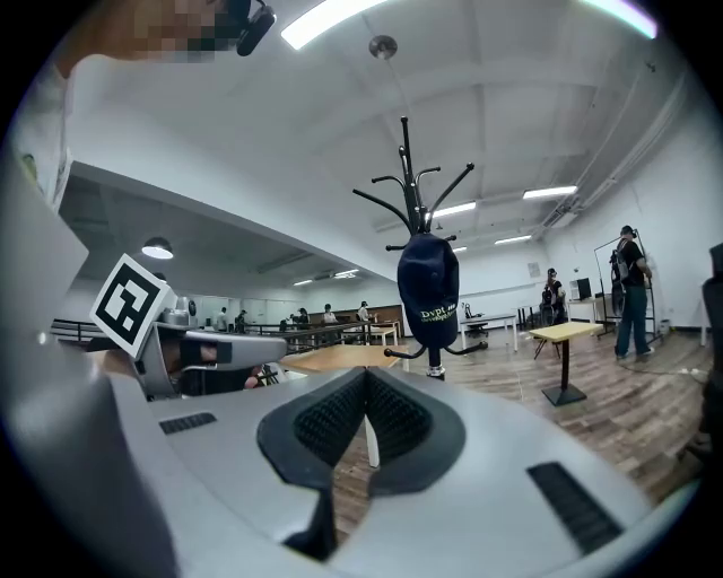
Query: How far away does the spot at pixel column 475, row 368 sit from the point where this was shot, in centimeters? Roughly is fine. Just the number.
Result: 242
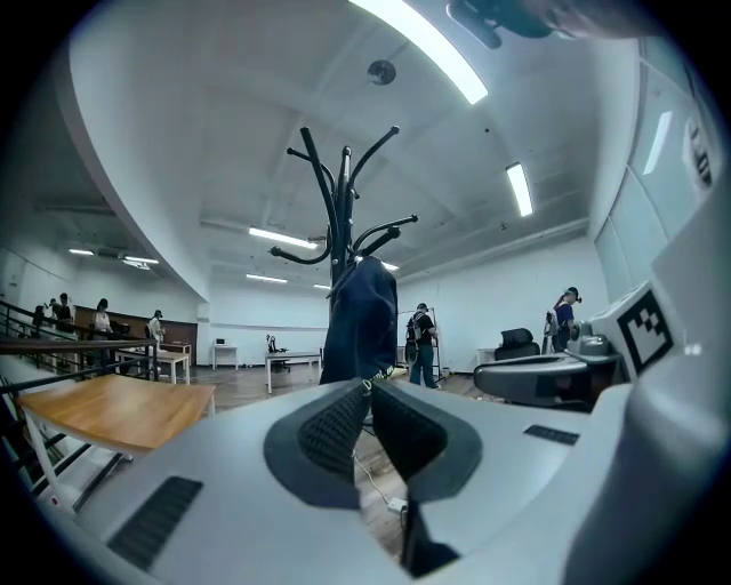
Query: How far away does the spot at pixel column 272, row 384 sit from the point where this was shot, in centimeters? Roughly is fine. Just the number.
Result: 348
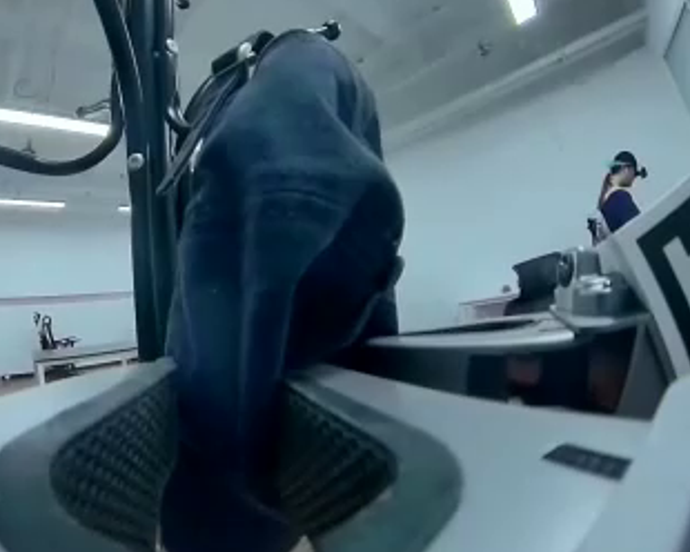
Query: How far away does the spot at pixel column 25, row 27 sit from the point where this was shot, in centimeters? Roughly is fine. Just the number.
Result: 136
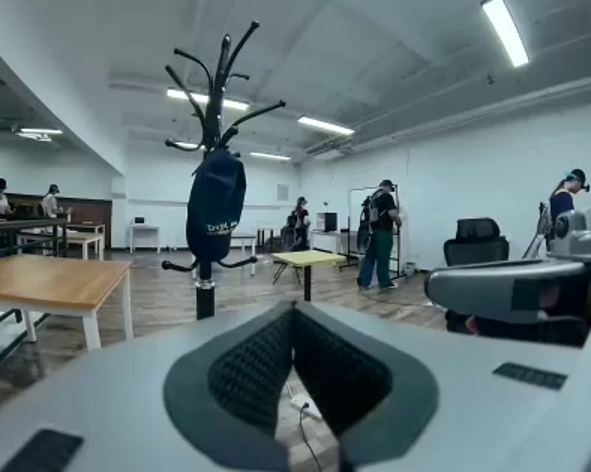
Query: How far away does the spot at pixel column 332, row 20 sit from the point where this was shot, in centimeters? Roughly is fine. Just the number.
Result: 205
